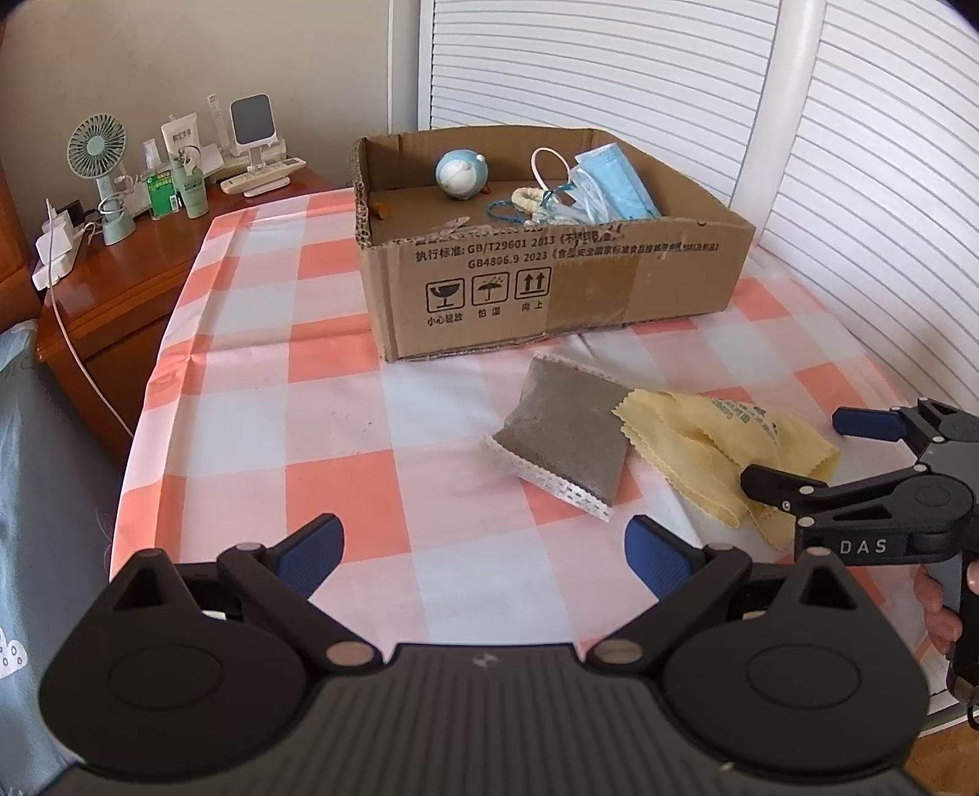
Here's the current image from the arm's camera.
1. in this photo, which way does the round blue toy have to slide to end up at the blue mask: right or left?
right
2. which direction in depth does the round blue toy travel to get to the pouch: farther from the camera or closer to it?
closer
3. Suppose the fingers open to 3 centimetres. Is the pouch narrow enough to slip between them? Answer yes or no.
no
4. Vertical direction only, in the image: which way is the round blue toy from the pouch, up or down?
up
